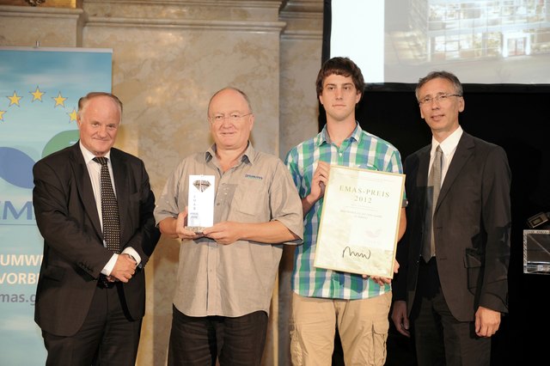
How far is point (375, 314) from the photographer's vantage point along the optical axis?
2.64m

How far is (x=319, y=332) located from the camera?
2.68m

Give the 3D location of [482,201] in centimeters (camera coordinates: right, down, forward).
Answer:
(97, 9, 277)

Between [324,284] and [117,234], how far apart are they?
0.98 m

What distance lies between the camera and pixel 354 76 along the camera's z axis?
2.85m

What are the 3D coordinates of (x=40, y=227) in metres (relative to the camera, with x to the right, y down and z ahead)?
(-1.04, 0.20, 2.65)

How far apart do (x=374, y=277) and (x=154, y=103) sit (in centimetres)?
199

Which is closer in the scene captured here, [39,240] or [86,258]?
[86,258]

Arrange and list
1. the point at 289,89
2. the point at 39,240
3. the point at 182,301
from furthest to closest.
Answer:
the point at 289,89
the point at 39,240
the point at 182,301

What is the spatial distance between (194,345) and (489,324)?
1284mm

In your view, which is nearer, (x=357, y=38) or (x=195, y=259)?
(x=195, y=259)

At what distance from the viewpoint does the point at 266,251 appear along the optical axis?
8.55 ft

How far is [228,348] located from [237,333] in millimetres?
79

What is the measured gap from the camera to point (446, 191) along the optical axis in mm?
2801

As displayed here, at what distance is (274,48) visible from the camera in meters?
3.91

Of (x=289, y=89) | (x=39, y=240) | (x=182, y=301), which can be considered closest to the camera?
(x=182, y=301)

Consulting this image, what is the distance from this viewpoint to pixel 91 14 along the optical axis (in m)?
3.88

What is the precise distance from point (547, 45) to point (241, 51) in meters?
2.00

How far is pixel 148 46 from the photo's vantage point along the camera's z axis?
3.88 meters

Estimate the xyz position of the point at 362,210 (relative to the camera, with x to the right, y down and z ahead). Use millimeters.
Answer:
(386, 124, 2633)

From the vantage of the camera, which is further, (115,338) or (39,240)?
(39,240)

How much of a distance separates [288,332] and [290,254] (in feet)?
1.68

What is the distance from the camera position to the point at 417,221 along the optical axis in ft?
9.59
